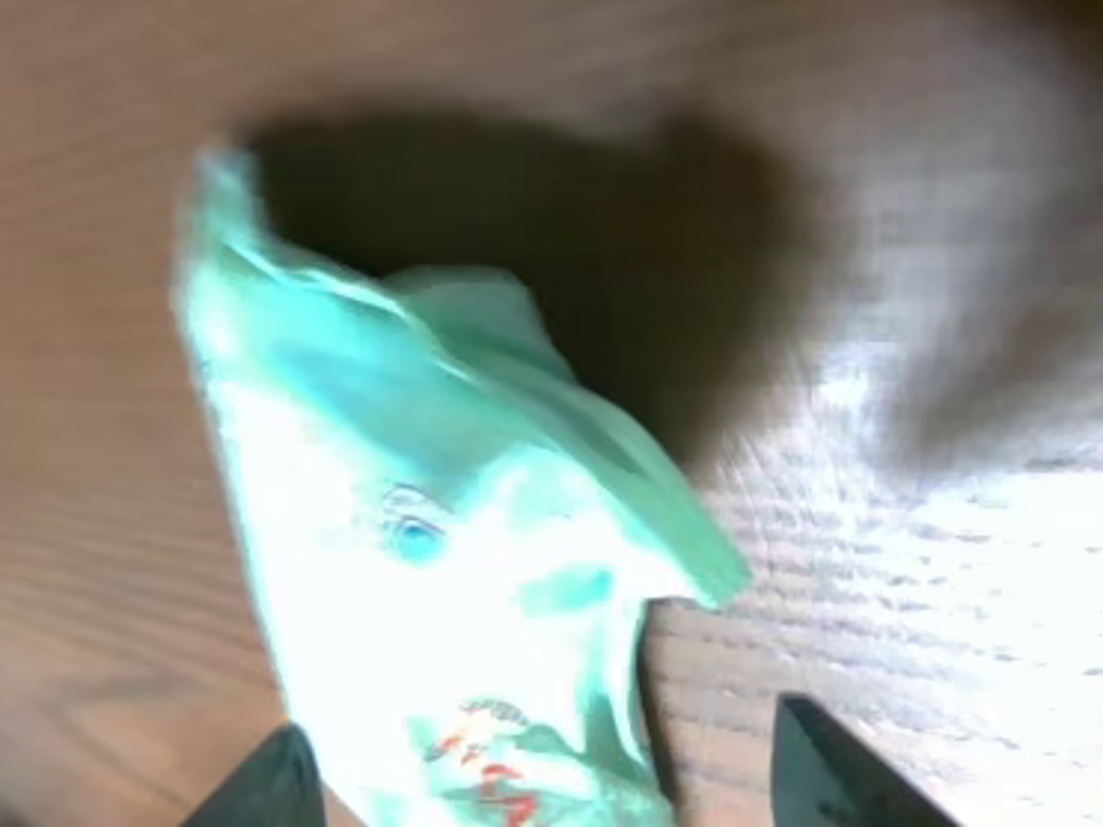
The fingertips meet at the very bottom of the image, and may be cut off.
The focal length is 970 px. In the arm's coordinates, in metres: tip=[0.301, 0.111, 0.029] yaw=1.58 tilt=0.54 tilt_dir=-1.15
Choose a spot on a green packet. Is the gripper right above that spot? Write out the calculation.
Green packet: pixel (471, 516)
Where the gripper would land: (611, 639)
Error right in the image ~ -0.013 m
Error up in the image ~ 0.019 m
Image right, in the arm's axes = (cos(yaw), sin(yaw)) = (cos(1.58), sin(1.58)) = (-0.009, 1.000)
Image up, in the arm's axes = (-sin(yaw), cos(yaw)) = (-1.000, -0.009)
Move = error right * image right + error up * image up = -0.013 * (-0.009, 1.000) + 0.019 * (-1.000, -0.009) = (-0.019, -0.013) m
Goal = tip + move = (0.301, 0.111) + (-0.019, -0.013) = (0.282, 0.098) m
Distance to move = sqrt((-0.019)**2 + (-0.013)**2) = 0.023 m
Lined up (within 0.02 m)? 0.023 >= 0.02, so no
